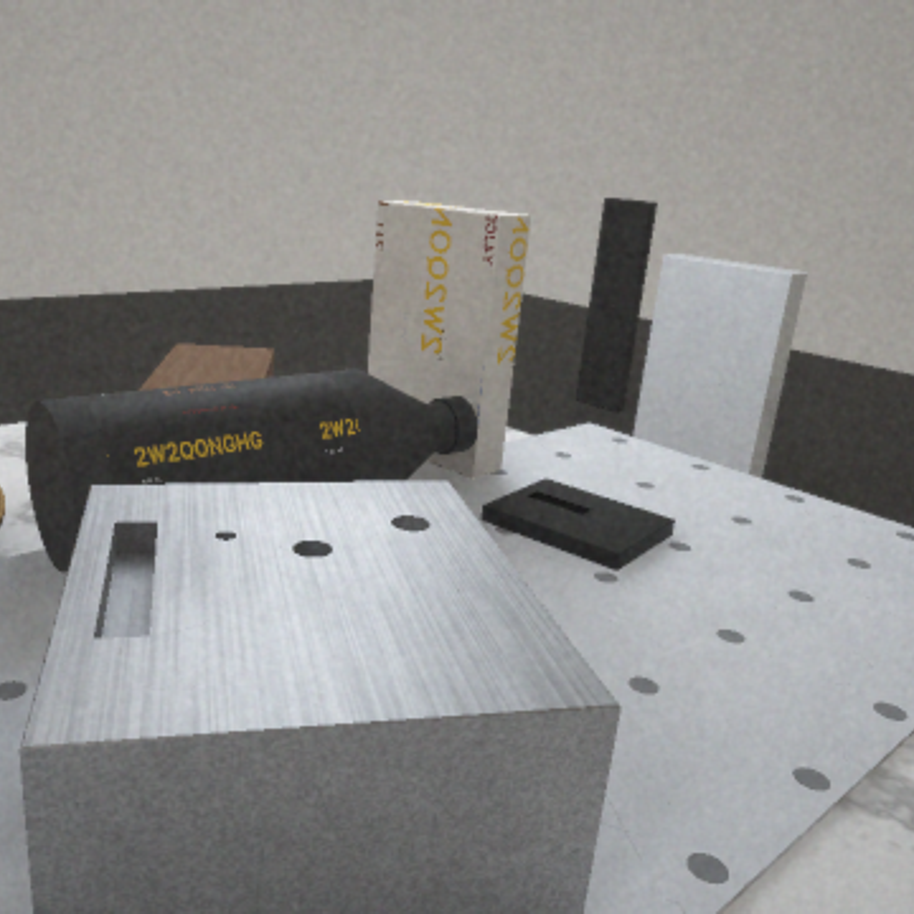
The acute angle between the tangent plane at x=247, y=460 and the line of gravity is 19°.
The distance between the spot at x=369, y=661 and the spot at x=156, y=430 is 18.3cm.
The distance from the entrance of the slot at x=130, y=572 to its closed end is 1.0cm.
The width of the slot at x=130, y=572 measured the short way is 1.2cm.
